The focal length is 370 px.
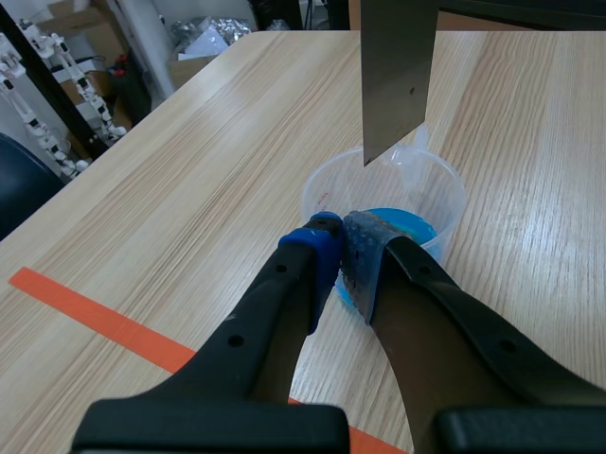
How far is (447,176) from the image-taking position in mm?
221

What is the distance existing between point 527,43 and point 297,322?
21.36 inches

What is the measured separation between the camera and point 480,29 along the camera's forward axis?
65.1cm

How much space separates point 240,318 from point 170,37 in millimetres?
2660

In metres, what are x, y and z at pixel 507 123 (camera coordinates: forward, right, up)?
(0.373, 0.203, 0.112)

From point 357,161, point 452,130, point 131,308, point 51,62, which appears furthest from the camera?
point 51,62

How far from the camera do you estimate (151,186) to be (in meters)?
0.41

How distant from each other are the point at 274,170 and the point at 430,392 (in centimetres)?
33.7

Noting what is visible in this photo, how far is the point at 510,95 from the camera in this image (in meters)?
0.40

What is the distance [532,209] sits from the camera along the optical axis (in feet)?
0.98

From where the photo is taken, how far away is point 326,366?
24.3cm

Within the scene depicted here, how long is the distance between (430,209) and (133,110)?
2352 millimetres

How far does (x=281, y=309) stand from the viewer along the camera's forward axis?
0.07m

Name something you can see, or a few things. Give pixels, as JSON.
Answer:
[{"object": "plate", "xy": [398, 71]}, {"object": "beaker", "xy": [384, 213]}]

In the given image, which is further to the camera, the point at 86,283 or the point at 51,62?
the point at 51,62

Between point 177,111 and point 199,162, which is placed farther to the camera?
point 177,111

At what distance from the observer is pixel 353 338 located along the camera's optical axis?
0.829ft

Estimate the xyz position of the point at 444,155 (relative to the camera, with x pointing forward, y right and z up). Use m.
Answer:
(0.359, 0.134, 0.076)
